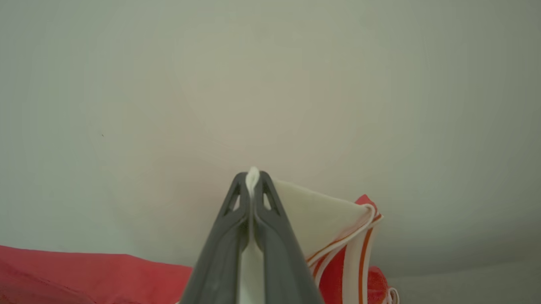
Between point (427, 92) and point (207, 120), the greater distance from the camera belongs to point (207, 120).
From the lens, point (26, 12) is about 14 in away.
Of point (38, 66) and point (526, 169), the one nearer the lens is point (526, 169).
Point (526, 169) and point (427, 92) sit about 6 in from each other.
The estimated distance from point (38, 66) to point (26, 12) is 3 in.
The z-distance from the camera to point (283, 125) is 13 in.
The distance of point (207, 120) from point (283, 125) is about 4 in.
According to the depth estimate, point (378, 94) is 12 in from the camera.
